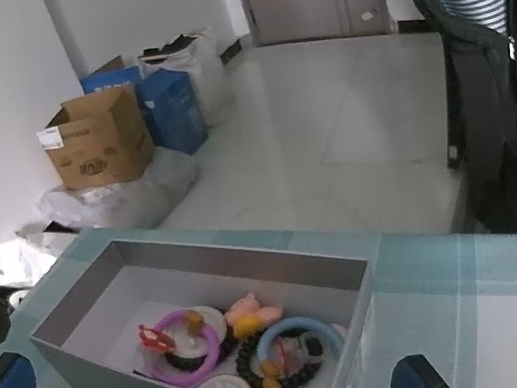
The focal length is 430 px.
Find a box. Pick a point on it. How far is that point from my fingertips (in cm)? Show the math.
Where the fingertips would meet: pixel (219, 351), depth: about 12.9 cm
Box: pixel (98, 140), depth: about 111.9 cm
Forward = object depth - fingertip depth = 111.9 - 12.9 = 99.0 cm
Right of the fingertips: about -32.2 cm
Down from the fingertips: about -28.9 cm
Distance = sqrt(forward^2 + right^2 + down^2) = sqrt(99.0^2 + (-32.2)^2 + (-28.9)^2) = 108.0 cm
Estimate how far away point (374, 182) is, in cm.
108.0
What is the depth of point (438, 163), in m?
1.06
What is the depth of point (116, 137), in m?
1.11
